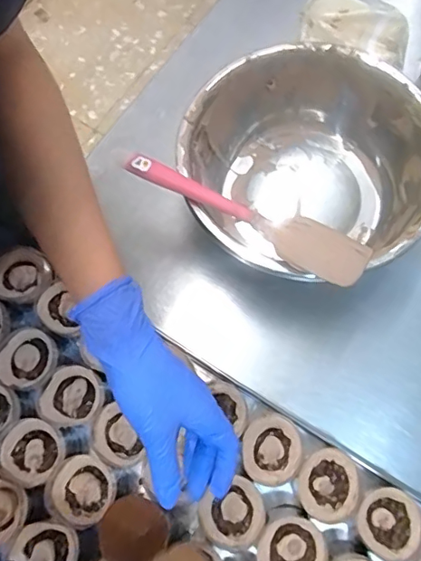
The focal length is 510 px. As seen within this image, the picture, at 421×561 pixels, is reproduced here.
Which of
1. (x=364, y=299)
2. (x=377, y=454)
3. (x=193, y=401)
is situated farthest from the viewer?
(x=364, y=299)

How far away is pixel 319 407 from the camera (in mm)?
530

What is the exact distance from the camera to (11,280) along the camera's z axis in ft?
1.783

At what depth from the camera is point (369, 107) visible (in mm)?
569

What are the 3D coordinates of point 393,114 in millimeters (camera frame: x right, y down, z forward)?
(206, -187, 550)

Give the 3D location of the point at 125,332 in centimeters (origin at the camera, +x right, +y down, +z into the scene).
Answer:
(-5.7, 3.5, 34.9)

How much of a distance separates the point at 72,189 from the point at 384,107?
0.375 metres

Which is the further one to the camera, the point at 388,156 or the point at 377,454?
the point at 388,156

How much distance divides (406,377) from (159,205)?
1.134 ft

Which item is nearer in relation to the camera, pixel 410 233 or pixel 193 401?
pixel 193 401

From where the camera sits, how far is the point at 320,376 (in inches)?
21.42

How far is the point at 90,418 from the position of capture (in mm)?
496

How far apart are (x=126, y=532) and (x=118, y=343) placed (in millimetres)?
207

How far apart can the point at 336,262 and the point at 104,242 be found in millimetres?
213

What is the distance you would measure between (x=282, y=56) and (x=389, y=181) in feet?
0.628

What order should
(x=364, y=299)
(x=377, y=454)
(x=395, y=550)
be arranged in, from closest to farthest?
(x=395, y=550) < (x=377, y=454) < (x=364, y=299)

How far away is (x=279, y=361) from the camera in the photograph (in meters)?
0.557

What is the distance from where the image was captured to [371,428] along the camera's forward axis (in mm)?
521

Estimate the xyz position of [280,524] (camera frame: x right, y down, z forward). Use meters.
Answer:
(0.061, 0.211, 0.450)

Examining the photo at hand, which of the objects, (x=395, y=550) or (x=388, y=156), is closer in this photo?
(x=395, y=550)

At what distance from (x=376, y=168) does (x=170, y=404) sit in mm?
402

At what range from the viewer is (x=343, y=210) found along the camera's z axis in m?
0.605

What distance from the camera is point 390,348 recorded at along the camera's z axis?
55.1 centimetres
